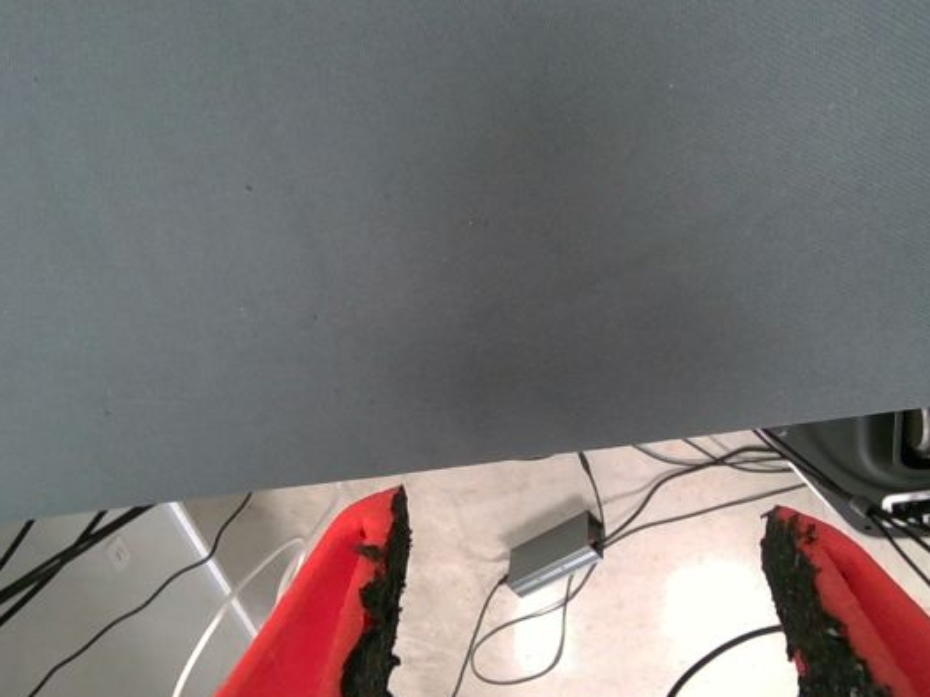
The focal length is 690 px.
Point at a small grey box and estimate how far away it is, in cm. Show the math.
Location: (569, 546)
Edge pixels: (509, 575), (602, 531)
Span in the image = sqrt((602 - 509)**2 + (575 - 531)**2) = 103 px
Physical span ~ 22.9 cm
Distance = focal length * physical span / span in the image = 690 * 22.9 / 103 = 153.4 cm
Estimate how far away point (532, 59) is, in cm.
17.2
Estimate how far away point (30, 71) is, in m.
0.18
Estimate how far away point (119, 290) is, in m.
0.21
